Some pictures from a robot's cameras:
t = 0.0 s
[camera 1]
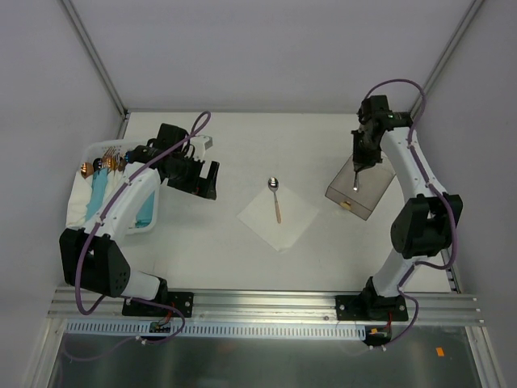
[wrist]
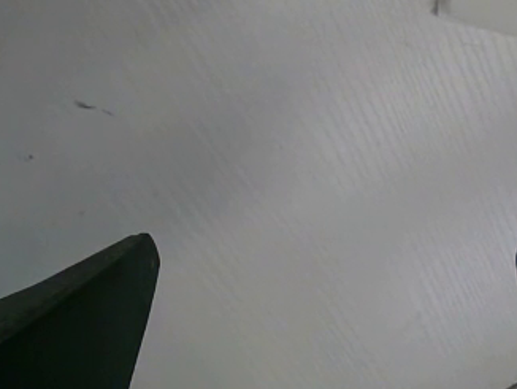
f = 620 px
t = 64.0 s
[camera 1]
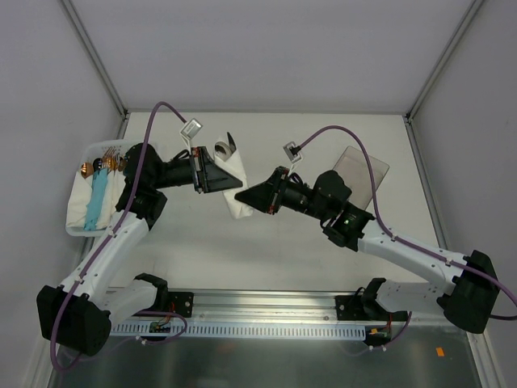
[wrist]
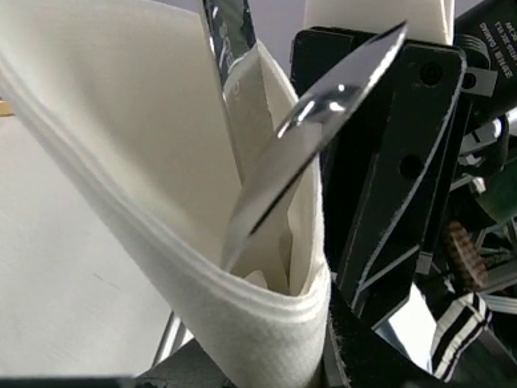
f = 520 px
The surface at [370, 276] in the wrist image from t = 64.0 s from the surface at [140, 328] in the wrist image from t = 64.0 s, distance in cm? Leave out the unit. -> 39.3
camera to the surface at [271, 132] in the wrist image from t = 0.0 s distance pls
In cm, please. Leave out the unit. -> 28.5
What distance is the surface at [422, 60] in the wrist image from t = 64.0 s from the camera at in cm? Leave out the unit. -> 18.3
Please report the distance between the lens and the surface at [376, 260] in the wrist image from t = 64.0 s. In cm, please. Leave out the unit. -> 19.7
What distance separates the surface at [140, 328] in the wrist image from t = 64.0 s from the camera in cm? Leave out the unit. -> 53.2
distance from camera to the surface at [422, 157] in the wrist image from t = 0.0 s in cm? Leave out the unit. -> 29.7
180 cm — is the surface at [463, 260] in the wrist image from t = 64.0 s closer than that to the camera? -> No
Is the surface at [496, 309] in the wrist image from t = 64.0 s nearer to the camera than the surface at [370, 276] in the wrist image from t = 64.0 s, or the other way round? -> surface at [370, 276] in the wrist image from t = 64.0 s
